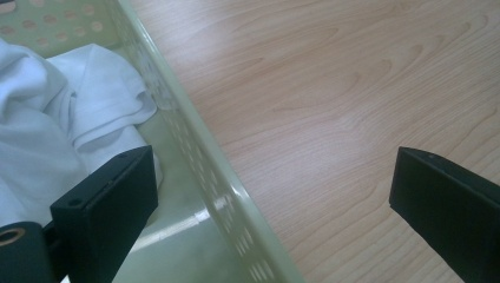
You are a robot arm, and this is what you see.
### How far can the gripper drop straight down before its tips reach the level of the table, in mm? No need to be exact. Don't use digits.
Seventy-eight millimetres.

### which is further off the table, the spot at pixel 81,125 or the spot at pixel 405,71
The spot at pixel 81,125.

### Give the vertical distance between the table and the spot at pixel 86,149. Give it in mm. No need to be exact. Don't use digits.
Nineteen millimetres.

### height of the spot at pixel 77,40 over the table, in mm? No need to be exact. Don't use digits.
Seventeen millimetres.

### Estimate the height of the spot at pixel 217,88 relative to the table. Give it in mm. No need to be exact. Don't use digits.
Zero millimetres.

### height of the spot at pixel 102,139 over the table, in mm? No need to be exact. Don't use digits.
Seventeen millimetres.

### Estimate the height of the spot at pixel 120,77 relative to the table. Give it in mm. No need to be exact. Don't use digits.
Fifteen millimetres.

